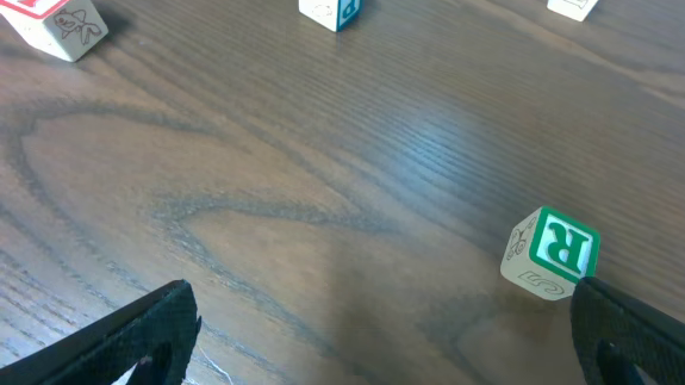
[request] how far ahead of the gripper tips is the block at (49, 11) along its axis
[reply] 13.5 cm.
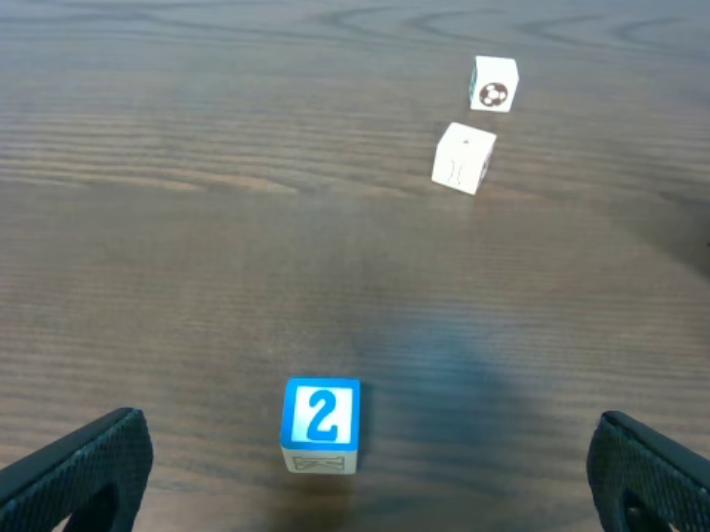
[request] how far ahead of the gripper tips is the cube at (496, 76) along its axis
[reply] 31.0 cm.
